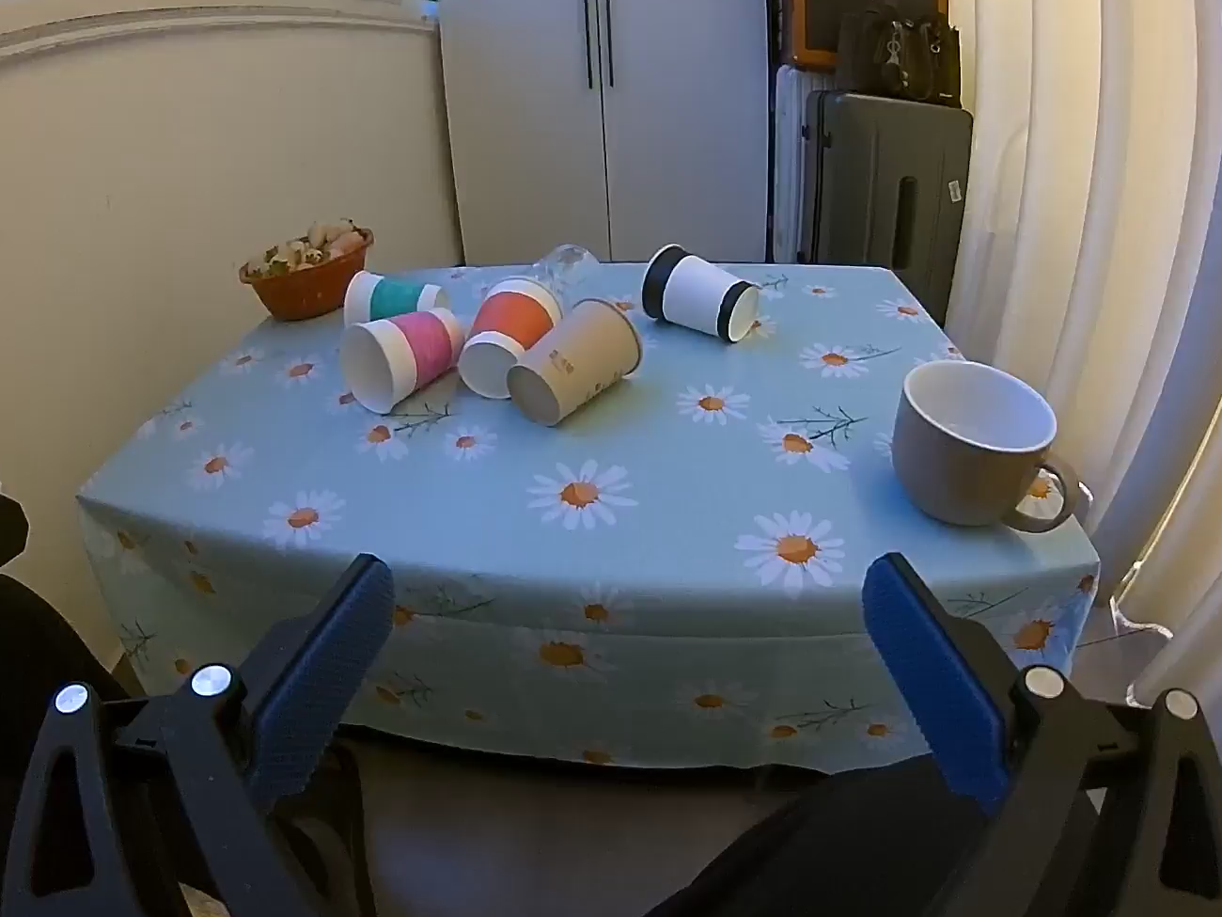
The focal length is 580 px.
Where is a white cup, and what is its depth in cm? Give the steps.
Location: (700, 292)
Edge pixels: (645, 272), (754, 326)
Apparent size = √((754 − 645)² + (326 − 272)²) = 122 px
Actual size ≈ 10.9 cm
Depth = focal length × actual size / apparent size = 580 × 10.9 / 122 = 51.8 cm
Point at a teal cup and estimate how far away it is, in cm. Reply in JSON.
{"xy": [393, 297], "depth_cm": 50.7}
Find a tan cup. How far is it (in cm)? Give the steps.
Location: (573, 363)
Edge pixels: (521, 413), (626, 318)
Apparent size = √((626 − 521)² + (413 − 318)²) = 142 px
Actual size ≈ 10.3 cm
Depth = focal length × actual size / apparent size = 580 × 10.3 / 142 = 42.1 cm
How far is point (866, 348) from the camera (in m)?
0.492
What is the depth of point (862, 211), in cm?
118.9
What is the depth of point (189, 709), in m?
0.053
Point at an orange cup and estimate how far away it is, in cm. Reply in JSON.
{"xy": [508, 337], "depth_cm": 42.3}
